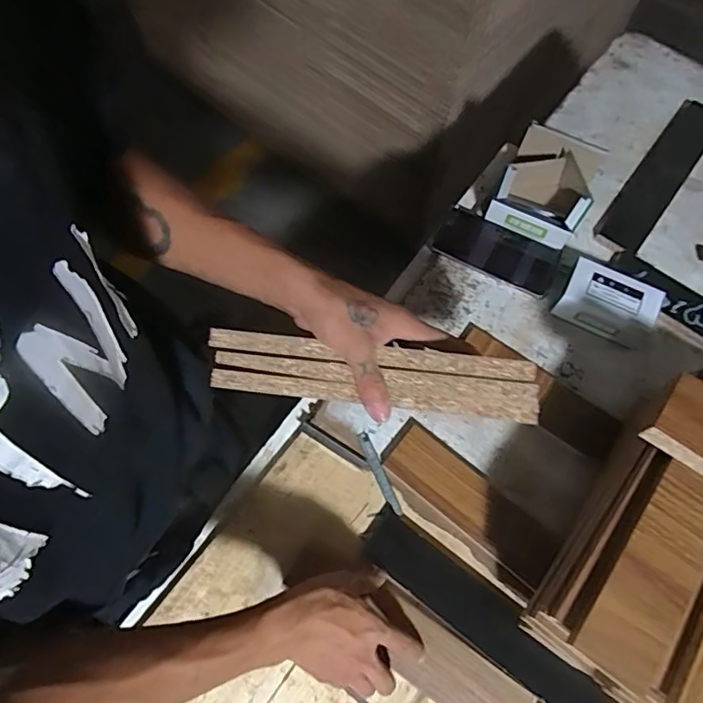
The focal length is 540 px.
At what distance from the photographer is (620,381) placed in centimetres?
67.0

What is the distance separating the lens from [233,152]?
1737 millimetres

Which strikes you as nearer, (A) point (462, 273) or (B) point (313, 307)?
(B) point (313, 307)

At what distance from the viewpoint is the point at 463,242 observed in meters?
0.723

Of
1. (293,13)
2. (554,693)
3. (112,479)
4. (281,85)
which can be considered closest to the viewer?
(112,479)

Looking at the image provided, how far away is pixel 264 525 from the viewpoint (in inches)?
23.73

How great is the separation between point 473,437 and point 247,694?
1.201 feet

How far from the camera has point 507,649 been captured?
55.3 cm

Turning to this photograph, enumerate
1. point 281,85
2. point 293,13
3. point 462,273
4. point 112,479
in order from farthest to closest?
point 281,85 → point 293,13 → point 462,273 → point 112,479

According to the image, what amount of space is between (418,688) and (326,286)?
41.3 centimetres

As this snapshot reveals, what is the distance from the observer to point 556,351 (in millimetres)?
679

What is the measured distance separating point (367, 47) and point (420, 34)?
6.05 inches

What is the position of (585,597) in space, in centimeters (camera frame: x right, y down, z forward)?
(19.0, 19.9, 43.5)

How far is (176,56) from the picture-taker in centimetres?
165.3

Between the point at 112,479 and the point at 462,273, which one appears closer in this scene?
the point at 112,479

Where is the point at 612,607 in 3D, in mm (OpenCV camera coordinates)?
(205, 201, 421)

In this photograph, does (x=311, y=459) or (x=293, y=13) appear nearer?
(x=311, y=459)

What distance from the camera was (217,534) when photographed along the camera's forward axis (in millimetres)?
608

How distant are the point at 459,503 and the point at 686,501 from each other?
22.1 centimetres

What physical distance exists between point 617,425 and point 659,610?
0.247 meters

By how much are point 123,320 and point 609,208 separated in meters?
0.698

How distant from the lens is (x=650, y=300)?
0.644 m

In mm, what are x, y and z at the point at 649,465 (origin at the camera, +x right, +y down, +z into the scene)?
(260, 99, 470)
